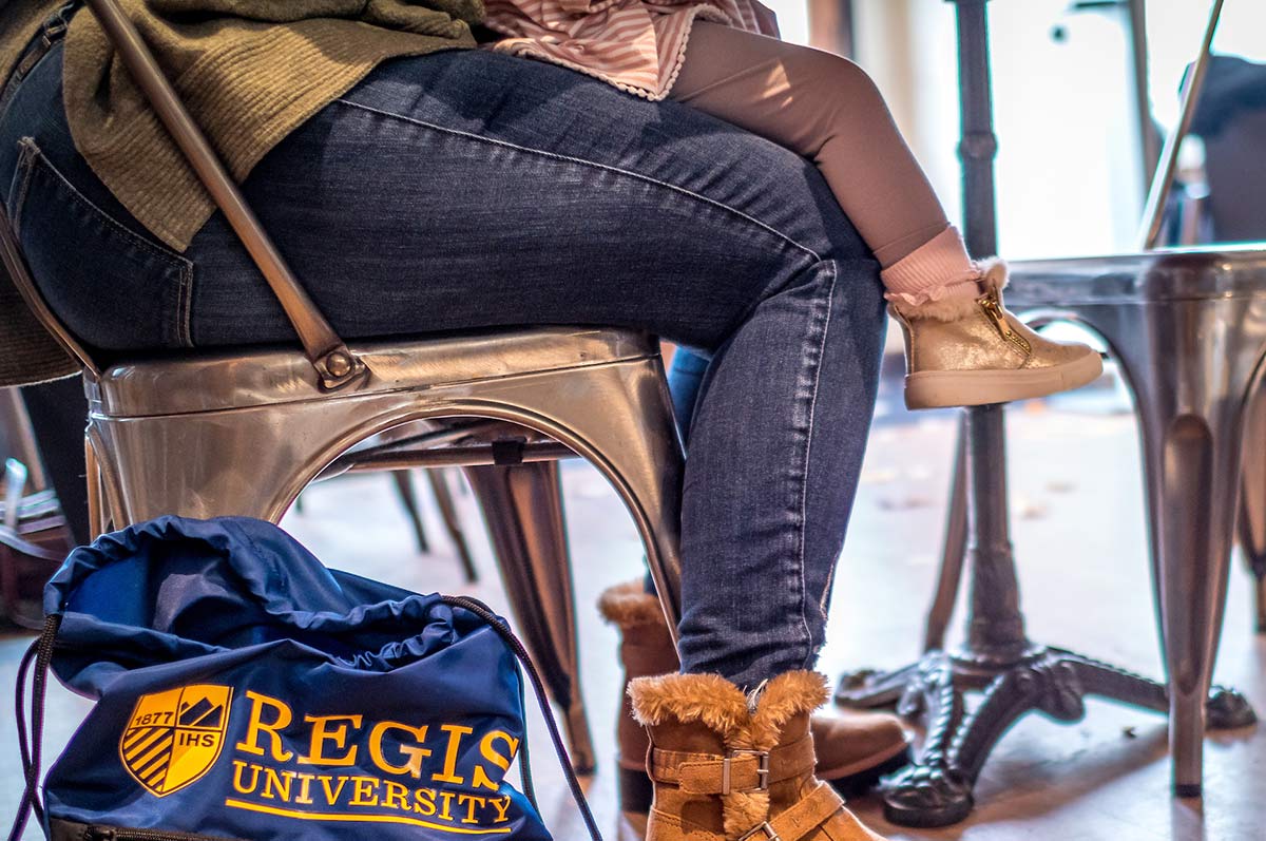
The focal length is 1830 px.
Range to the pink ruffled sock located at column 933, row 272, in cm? It's roughly 118.2 centimeters from the lens.
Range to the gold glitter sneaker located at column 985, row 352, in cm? It's roughly 120.1 centimeters from the lens.
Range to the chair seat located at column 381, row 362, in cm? It's roughly 114.0 centimeters from the lens.
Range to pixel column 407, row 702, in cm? It's roughly 100.6 centimeters from the lens.
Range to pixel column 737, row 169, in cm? It's roughly 113.5 centimeters from the lens.
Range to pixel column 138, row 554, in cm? It's roughly 103.4 centimeters from the lens.
